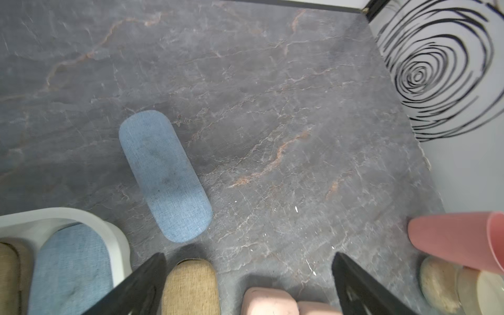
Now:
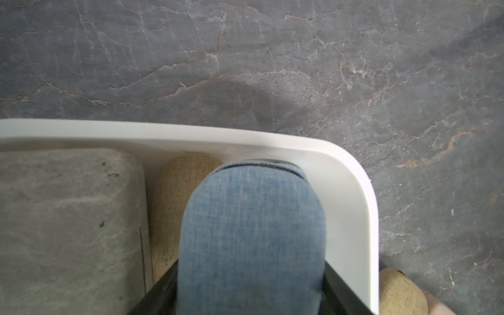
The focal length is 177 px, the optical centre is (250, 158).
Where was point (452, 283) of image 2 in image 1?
[313, 273]
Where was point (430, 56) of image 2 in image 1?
[242, 93]
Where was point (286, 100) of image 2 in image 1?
[100, 165]
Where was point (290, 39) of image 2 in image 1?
[99, 116]
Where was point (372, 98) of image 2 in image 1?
[190, 140]
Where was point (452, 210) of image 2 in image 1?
[295, 208]
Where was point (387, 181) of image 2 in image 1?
[220, 203]
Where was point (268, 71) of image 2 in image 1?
[78, 147]
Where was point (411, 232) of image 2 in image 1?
[257, 239]
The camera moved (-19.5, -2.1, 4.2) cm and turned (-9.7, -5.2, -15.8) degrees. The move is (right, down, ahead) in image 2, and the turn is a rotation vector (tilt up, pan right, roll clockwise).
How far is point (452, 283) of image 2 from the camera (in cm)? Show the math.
In image 1: (313, 273)
Lens distortion: small, but non-square pixels can throw off triangulation
Estimated depth ≈ 23.6 cm
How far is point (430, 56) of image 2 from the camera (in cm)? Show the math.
In image 1: (242, 93)
Lens distortion: small, but non-square pixels can throw off triangulation
Estimated depth ≈ 23.7 cm
